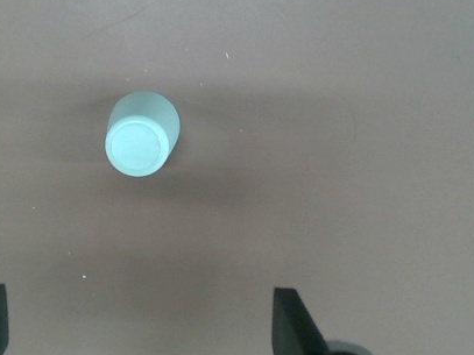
Query: Approach-axis distance from fingertips to the light blue cup, please. Reply in plain English.
Result: The fingertips would come level with the light blue cup after a forward move of 236 mm.
Query: For alignment with the light blue cup, what lateral step should the arm take? Reply in plain English.
Result: The lateral move that lines the hand up with the light blue cup is 13 mm left.
